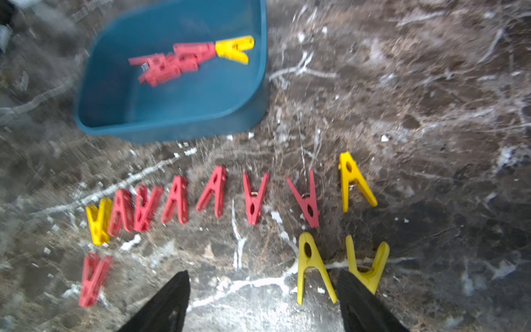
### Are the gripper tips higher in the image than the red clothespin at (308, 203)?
No.

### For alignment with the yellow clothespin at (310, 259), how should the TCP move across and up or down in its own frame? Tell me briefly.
Move 44 millimeters to the right and 59 millimeters down.

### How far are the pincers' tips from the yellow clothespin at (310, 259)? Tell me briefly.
Estimated at 94 millimeters.

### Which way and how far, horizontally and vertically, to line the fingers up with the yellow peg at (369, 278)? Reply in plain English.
Needs 91 millimeters to the right and 61 millimeters down to point at the yellow peg at (369, 278).

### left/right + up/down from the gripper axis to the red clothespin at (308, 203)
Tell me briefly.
Go 45 millimeters to the right and 24 millimeters down.

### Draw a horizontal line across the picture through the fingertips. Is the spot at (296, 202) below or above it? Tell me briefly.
In the picture, the spot at (296, 202) is above the fingertips.

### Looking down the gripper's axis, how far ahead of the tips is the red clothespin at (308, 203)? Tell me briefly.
93 millimeters in the pointing direction.

